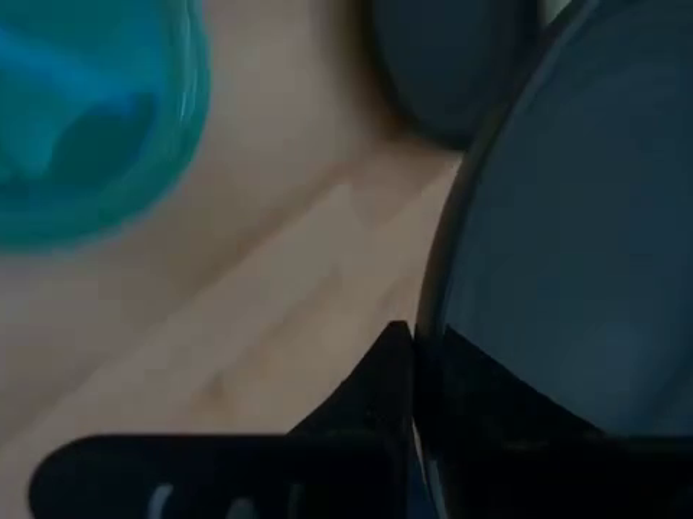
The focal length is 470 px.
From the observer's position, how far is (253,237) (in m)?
0.274

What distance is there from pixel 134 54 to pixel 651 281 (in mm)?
230

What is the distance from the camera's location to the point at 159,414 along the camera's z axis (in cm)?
25.6

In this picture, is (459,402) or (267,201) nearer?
(459,402)

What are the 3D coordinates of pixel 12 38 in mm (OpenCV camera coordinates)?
(-129, -86, 190)

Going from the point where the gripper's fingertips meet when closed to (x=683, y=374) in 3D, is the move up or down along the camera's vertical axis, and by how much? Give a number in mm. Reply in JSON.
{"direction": "down", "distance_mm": 22}

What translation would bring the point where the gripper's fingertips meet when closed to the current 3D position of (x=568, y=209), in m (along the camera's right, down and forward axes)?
(0.044, -0.034, 0.018)

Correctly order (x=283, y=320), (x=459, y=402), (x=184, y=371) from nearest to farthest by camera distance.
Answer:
(x=459, y=402) → (x=184, y=371) → (x=283, y=320)

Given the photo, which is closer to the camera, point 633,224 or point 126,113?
point 633,224

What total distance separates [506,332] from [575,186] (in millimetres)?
45

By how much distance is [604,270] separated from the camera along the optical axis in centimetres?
13.6

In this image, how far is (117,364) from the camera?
238 millimetres

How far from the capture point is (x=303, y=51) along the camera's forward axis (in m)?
0.274

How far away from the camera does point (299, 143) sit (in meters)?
0.282

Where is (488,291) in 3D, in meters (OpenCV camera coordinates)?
(0.038, 0.009, 0.123)

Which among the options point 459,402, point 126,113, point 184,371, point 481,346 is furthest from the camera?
point 184,371

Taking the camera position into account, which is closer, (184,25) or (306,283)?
(184,25)

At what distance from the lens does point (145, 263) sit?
0.238 meters

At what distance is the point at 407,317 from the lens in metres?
0.377

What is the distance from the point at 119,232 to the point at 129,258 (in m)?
0.013

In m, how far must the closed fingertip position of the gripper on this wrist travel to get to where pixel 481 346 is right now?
0.024

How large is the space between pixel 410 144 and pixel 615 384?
0.235 m

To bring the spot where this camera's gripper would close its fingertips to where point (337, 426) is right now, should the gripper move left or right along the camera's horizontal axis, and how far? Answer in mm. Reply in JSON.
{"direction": "left", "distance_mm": 19}

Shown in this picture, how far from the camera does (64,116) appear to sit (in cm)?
20.4

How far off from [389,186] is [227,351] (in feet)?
0.518

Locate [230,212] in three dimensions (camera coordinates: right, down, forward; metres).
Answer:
(-0.063, -0.026, 0.262)

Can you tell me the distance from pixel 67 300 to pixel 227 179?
0.096 m
